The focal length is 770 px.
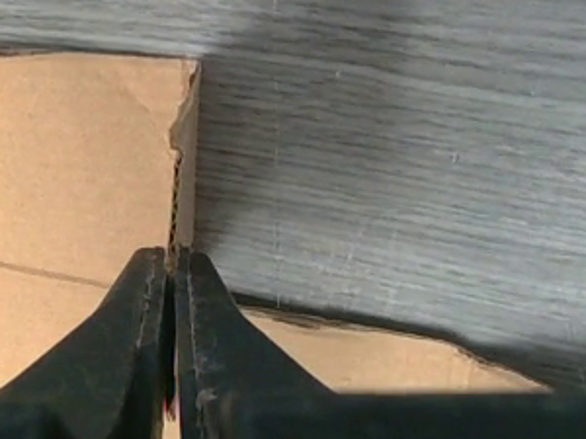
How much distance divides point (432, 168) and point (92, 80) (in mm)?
81

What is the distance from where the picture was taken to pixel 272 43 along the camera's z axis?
0.167 meters

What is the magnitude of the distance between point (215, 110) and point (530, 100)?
0.218 feet

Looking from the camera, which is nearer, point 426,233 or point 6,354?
point 426,233

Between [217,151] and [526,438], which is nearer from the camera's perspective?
[526,438]

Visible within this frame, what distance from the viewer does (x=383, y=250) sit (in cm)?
18.0

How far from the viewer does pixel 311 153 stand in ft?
0.574

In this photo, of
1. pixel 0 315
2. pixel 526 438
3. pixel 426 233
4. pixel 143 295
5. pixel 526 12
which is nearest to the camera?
pixel 526 438

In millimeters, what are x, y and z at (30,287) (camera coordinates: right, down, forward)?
(-72, 19, 205)

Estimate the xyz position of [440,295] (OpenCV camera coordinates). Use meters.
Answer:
(0.033, 0.017, 0.182)

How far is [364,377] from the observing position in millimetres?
193

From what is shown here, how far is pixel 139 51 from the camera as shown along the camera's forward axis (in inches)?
6.83

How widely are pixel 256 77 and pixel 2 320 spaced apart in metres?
0.104

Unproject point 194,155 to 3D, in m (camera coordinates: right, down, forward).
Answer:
(-0.023, -0.015, 0.179)

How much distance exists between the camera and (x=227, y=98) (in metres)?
0.174

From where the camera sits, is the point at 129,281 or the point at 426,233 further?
the point at 426,233

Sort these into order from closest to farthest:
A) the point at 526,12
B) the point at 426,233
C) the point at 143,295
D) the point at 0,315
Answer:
1. the point at 143,295
2. the point at 526,12
3. the point at 426,233
4. the point at 0,315

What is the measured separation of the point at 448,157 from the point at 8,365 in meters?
0.137

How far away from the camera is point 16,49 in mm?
179

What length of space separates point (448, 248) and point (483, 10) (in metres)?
0.052

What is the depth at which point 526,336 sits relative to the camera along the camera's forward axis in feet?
0.594

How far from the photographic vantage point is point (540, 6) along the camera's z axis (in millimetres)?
154

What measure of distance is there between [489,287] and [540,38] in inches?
2.19
